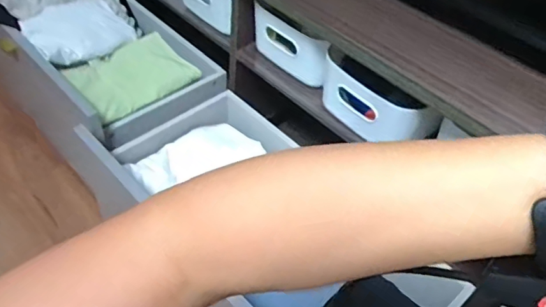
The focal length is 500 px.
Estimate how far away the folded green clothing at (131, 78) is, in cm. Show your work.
Edges: (61, 71), (201, 76)
True size ≈ 28.8 cm
Size in the image = √((201 - 61)² + (76 - 71)²) = 140 px
Depth = focal length × true size / size in the image = 500 × 28.8 / 140 = 102.9 cm
